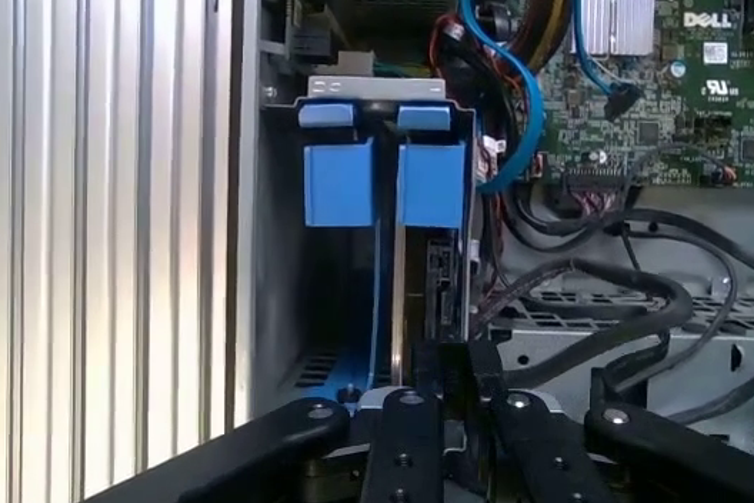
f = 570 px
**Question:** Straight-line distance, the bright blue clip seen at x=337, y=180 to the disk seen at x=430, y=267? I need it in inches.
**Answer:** 1.6 in.

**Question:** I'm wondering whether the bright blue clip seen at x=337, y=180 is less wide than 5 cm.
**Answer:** Yes.

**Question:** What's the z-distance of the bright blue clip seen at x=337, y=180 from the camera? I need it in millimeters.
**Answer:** 181 mm.

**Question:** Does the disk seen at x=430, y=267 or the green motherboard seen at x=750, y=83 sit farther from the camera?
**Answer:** The green motherboard.

